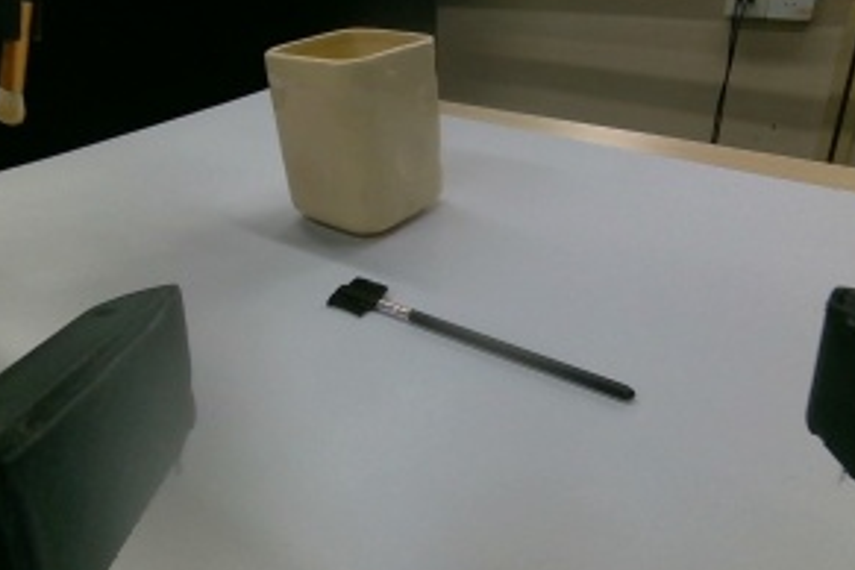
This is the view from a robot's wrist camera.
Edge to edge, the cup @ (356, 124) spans 0.10 meters.
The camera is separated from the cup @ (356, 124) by 0.36 meters.
